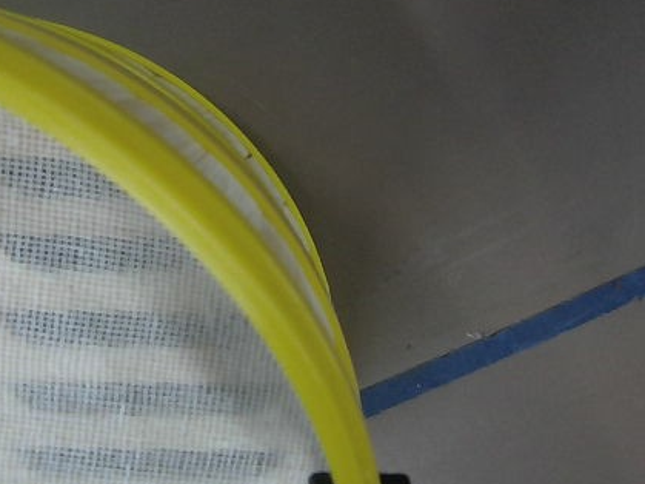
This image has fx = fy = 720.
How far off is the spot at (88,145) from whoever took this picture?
0.106 m

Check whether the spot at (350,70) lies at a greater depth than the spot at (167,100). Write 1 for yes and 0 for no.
1

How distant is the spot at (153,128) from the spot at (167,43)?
0.122 m

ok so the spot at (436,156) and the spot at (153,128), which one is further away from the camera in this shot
the spot at (436,156)

